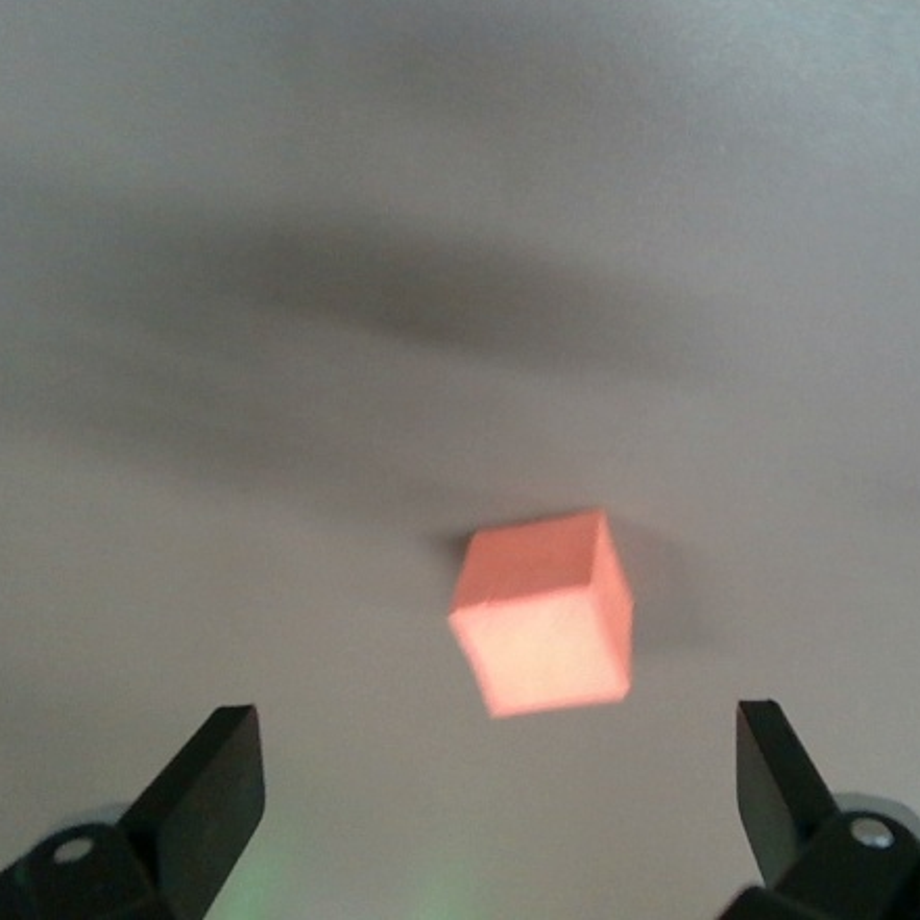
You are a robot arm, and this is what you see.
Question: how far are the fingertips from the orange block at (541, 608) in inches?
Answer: 6.6 in

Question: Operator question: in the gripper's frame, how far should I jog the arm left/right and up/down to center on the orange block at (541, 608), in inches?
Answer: right: 0.3 in, down: 1.4 in

